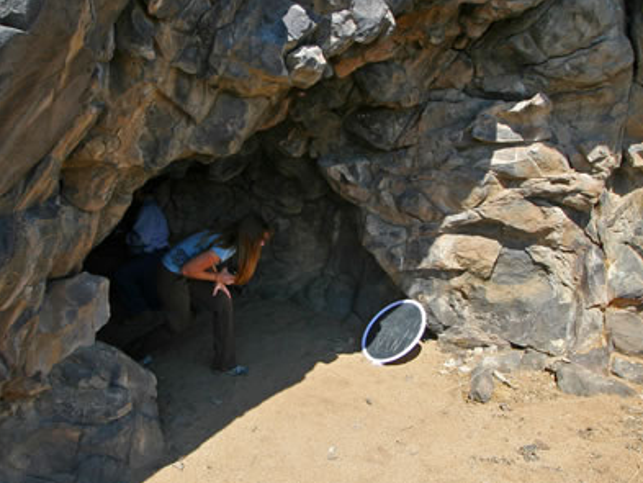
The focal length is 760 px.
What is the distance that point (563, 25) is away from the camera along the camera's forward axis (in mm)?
6222

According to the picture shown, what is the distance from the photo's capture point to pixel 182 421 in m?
5.39

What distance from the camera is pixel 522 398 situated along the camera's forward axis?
5954 millimetres

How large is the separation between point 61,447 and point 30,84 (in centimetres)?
236

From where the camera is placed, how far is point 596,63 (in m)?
6.35

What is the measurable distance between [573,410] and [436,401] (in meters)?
1.02

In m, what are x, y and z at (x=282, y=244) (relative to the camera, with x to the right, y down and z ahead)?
(-0.40, 0.03, 7.67)

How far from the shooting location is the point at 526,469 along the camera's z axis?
16.4 ft

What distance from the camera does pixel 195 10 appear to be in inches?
169

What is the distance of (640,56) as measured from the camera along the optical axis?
6.54m

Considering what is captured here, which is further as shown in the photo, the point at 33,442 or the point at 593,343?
the point at 593,343

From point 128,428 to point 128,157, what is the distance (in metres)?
1.71

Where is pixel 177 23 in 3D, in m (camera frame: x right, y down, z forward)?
(-0.80, -1.21, 4.24)

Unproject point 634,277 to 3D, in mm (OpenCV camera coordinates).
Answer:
(2739, 318, 6734)

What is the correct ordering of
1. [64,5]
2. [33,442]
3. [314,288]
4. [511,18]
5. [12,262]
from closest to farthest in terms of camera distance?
[64,5] < [12,262] < [33,442] < [511,18] < [314,288]

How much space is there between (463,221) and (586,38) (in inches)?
70.5

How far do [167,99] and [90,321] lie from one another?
1460 mm

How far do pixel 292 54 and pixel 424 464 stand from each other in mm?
2789

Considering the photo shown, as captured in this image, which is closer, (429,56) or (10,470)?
(10,470)

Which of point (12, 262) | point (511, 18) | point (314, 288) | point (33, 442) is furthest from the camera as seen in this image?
point (314, 288)

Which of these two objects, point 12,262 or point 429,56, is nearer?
point 12,262

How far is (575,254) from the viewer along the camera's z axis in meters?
6.58

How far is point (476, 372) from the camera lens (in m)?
6.15
